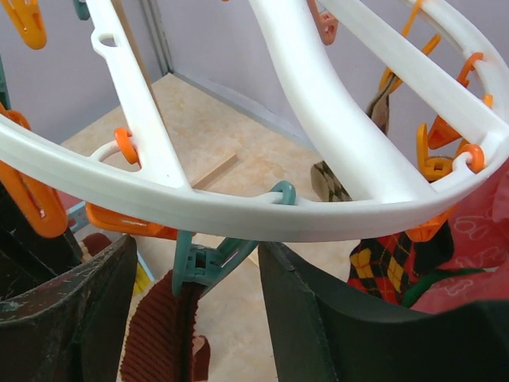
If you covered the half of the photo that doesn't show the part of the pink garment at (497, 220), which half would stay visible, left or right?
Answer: right
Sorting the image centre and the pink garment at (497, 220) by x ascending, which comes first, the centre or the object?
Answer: the centre
